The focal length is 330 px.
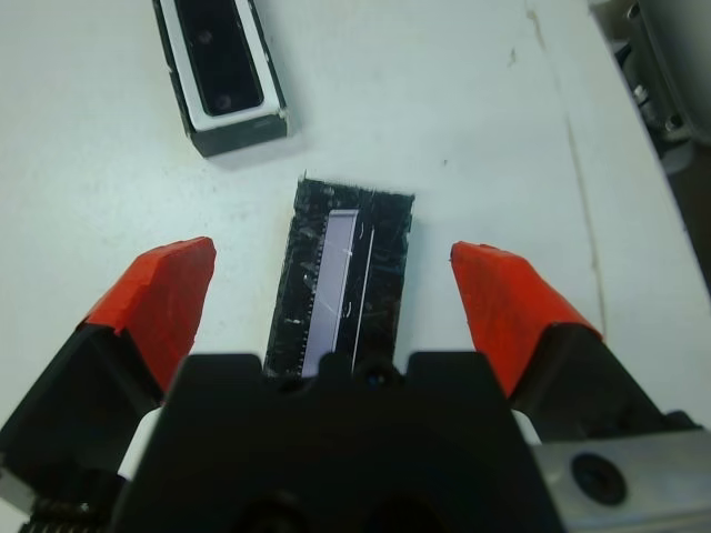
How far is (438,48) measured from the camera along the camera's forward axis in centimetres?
18.6

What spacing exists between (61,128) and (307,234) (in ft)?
0.50

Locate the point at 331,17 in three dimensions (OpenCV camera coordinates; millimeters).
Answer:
(-2, -148, 188)

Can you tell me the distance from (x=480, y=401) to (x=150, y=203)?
176 mm

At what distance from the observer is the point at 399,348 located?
164 mm

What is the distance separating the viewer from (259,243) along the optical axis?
16.9cm

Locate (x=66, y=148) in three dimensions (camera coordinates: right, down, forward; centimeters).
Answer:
(-14.2, -6.9, 17.5)

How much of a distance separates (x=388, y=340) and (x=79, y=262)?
156 millimetres

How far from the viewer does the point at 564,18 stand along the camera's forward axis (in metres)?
0.19

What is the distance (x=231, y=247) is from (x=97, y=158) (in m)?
0.09

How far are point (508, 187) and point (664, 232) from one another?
0.287ft

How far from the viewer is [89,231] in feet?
0.55

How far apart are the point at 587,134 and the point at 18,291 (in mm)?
307

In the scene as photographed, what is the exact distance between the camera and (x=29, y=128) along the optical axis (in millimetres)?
176

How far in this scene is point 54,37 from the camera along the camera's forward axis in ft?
0.60

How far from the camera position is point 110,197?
0.17m

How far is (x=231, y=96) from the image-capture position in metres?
0.16

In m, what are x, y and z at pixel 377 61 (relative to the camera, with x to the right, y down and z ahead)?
(0.024, -0.120, 0.184)
